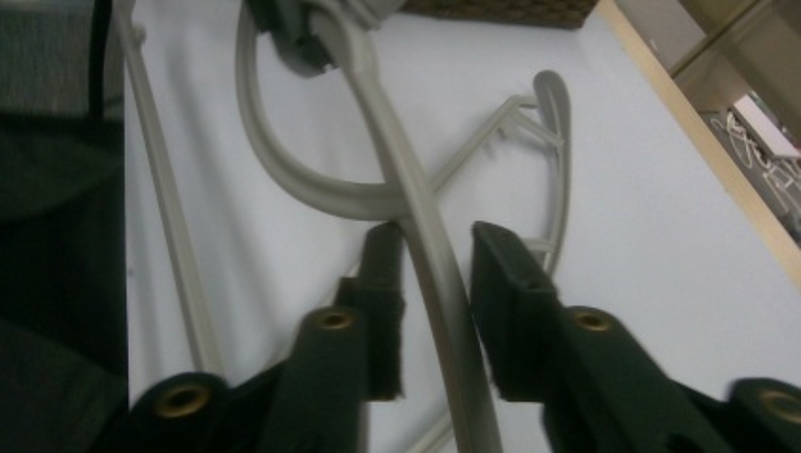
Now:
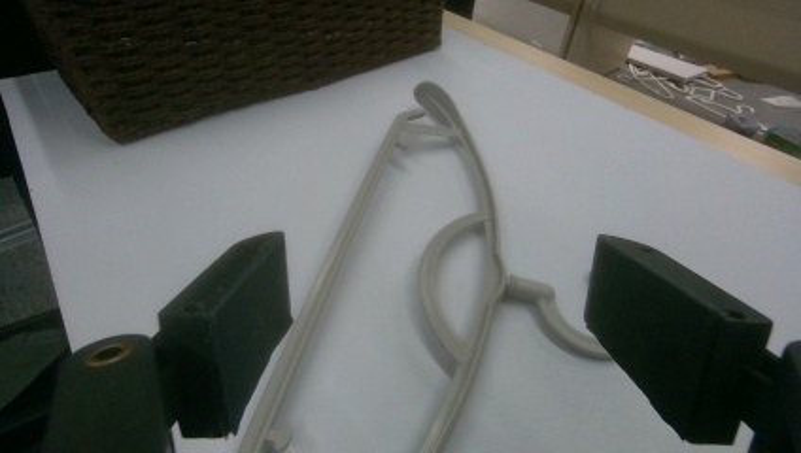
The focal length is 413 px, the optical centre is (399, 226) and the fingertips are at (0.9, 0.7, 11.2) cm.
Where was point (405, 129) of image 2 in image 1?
[512, 115]
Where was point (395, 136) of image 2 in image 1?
[501, 120]
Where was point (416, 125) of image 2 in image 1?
[524, 116]
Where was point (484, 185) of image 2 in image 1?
[561, 214]
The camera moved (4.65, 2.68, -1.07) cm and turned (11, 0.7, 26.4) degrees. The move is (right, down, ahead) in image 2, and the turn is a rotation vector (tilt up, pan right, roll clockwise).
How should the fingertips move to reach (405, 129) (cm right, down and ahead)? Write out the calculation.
Same point in image 1: (512, 115)
Lens distortion: small
Corrected for the turn = (512, 115) rotated by (-11, -0.7, -26.4) degrees = (461, 159)
Shift in x = 461 - 405 = 56 px
Pixels from centre = 461 - 399 = 62 px
Depth = (focal length · move right - pixels from centre · move ahead) / shift = (413 · 4.65 - 62 · (-1.07)) / 56 = (1920.45 - (-66.34)) / 56 = 1986.79 / 56 = 35.5 cm
Right of the camera = (x - centre x) · depth / focal length = (405 - 399) · 35.5 / 413 = 0.5 cm
Down from the camera = (y - centre y) · depth / focal length = (129 - 226) · 35.5 / 413 = -8.3 cm
From the fingertips = (right, down, depth) - fingertips = (0.5, -8.3, 35.5) - (0.9, 0.7, 11.2) = (-0.4, -9.0, 24.3) cm
Between the fingers? no
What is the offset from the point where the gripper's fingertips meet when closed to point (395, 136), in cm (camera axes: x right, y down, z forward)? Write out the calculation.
Same point in image 1: (501, 120)
Lens distortion: small
Corrected for the turn = (501, 120) rotated by (-11, -0.7, -26.4) degrees = (454, 168)
Shift in x = 454 - 395 = 59 px
Pixels from centre = 454 - 399 = 55 px
Depth = (focal length · move right - pixels from centre · move ahead) / shift = (413 · 4.65 - 55 · (-1.07)) / 59 = (1920.45 - (-58.85)) / 59 = 1979.3 / 59 = 33.5 cm
Right of the camera = (x - centre x) · depth / focal length = (395 - 399) · 33.5 / 413 = -0.3 cm
Down from the camera = (y - centre y) · depth / focal length = (136 - 226) · 33.5 / 413 = -7.3 cm
From the fingertips = (right, down, depth) - fingertips = (-0.3, -7.3, 33.5) - (0.9, 0.7, 11.2) = (-1.2, -8.0, 22.3) cm
Between the fingers? no
